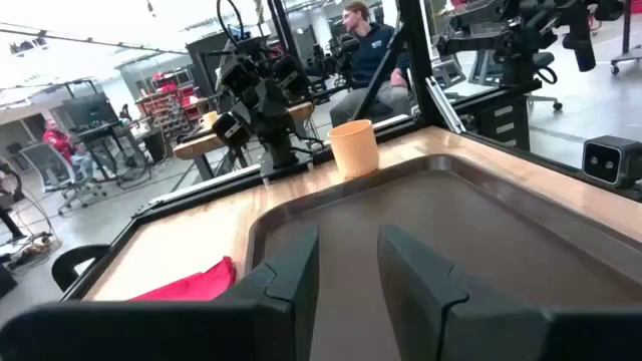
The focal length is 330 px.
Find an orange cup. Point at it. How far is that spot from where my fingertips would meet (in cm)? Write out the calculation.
Where the fingertips would meet: at (353, 239), depth ≈ 11.0 cm
Orange cup: at (353, 143), depth ≈ 59.1 cm
Forward = object depth - fingertip depth = 59.1 - 11.0 = 48.1 cm
Right of the fingertips ≈ 4.5 cm
Down from the fingertips ≈ -9.0 cm
Straight-line distance = √(forward² + right² + down²) = √(48.1² + 4.5² + (-9.0)²) = 49.1 cm
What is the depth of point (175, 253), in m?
0.559
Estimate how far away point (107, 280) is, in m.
0.540
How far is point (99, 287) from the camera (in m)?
0.525
